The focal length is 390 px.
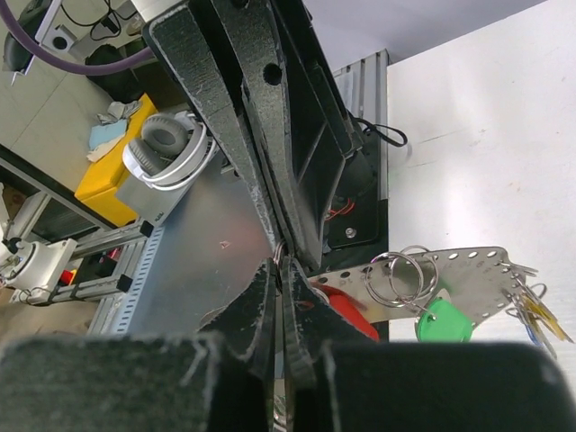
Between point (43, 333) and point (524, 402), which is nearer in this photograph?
point (524, 402)

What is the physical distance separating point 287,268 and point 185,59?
0.105m

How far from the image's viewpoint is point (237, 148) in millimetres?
171

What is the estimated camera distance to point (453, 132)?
51.0 centimetres

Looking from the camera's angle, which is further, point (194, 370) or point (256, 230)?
point (256, 230)

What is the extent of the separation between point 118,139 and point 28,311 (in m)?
1.895

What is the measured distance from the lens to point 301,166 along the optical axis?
177 millimetres

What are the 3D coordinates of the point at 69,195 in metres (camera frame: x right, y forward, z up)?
(-1.396, 2.457, 0.129)

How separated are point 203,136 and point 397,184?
1.372ft

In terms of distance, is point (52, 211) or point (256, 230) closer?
point (256, 230)

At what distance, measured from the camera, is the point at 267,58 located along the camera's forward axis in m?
0.163

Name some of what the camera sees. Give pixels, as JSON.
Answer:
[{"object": "red key", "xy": [348, 311]}, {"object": "green key", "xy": [442, 320]}, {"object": "band", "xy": [478, 268]}]

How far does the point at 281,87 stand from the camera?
164 millimetres

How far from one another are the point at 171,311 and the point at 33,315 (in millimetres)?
403

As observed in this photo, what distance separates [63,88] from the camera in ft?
8.137

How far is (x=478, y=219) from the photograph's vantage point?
423 mm

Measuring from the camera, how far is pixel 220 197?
726 mm

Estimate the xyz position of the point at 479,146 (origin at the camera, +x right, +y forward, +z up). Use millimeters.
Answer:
(233, 475, 85)
